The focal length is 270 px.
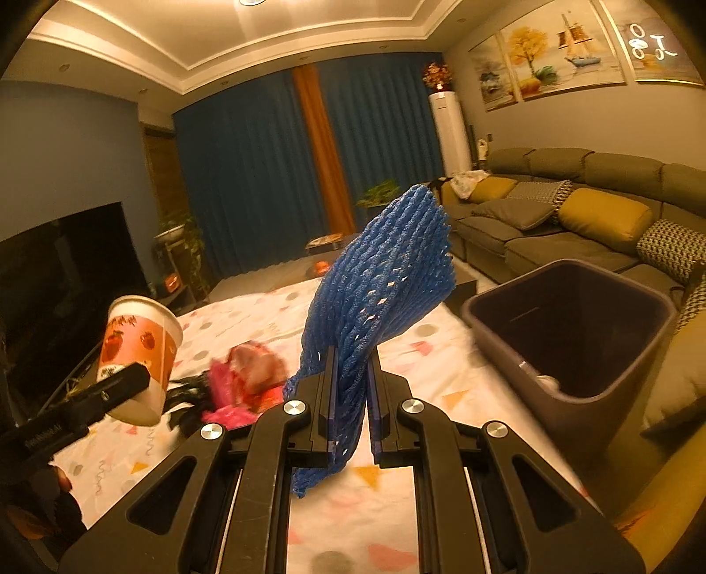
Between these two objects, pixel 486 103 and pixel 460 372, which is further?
pixel 486 103

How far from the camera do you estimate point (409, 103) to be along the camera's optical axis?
2755 mm

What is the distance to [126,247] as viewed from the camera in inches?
59.29

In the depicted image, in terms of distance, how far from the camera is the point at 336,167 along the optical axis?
9.856ft

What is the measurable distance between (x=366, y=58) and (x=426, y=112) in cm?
105.3

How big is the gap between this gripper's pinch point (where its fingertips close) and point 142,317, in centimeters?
15.8

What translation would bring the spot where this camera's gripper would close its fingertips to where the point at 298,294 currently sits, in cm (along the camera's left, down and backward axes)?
(12.0, -2.5, -47.6)

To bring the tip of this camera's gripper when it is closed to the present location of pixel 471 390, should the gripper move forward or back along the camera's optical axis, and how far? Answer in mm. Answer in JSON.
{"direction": "forward", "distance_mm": 131}

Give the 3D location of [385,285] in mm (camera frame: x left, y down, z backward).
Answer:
(-14, -1, -114)

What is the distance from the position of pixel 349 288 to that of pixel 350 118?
3.353 m

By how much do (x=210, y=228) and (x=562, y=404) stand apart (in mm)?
3614

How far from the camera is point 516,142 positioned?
6.700 ft

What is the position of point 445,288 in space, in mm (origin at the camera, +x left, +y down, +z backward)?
(-49, -1, -136)

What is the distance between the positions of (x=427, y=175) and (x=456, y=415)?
3.390 m

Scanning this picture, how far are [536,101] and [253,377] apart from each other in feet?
8.822

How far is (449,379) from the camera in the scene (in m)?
0.286

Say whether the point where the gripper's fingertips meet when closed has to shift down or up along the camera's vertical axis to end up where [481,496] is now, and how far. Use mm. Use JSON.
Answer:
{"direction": "down", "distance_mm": 20}

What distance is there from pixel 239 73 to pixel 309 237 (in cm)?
224.2

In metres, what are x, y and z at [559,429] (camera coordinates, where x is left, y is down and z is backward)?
(-0.181, 0.122, -0.161)

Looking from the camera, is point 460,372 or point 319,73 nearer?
point 460,372

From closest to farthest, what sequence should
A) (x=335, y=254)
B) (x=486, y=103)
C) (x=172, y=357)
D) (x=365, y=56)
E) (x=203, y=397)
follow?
(x=172, y=357) → (x=203, y=397) → (x=335, y=254) → (x=486, y=103) → (x=365, y=56)

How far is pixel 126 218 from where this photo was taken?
165.5 centimetres

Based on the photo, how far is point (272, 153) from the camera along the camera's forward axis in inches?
112.46

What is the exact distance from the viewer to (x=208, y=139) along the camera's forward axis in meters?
2.671

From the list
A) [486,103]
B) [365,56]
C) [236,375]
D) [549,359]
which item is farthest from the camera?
[365,56]

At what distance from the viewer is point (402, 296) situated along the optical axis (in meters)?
0.116
